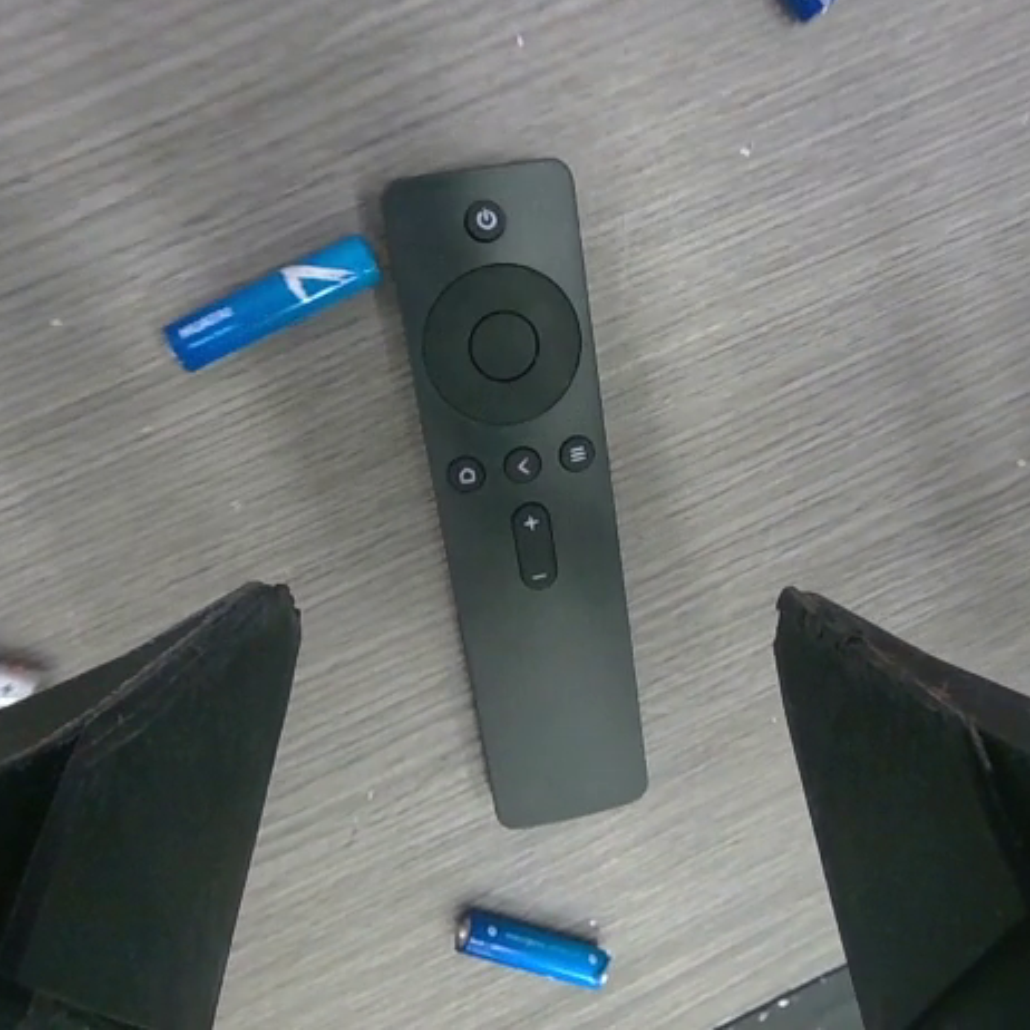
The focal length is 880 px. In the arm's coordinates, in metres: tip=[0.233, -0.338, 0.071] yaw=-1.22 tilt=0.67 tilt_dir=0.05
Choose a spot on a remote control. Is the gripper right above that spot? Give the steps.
Remote control: pixel (487, 244)
Spot straight below the gripper: (492, 540)
Offset right in the picture ≈ -0.001 m
Offset up in the picture ≈ 0.061 m
Picture right, in the arm's axes = (cos(yaw), sin(yaw)) = (cos(-1.22), sin(-1.22)) = (0.344, -0.939)
Picture up, in the arm's axes = (-sin(yaw), cos(yaw)) = (0.939, 0.344)
Move = offset right × picture right + offset up × picture up = -0.001 × (0.344, -0.939) + 0.061 × (0.939, 0.344) = (0.057, 0.022) m
New position = tip + move = (0.233, -0.338) + (0.057, 0.022) = (0.290, -0.316) m
Distance to move = √(0.057² + 0.022²) = 0.061 m
Lined up (within 0.02 m)? 0.061 ≥ 0.02, so no
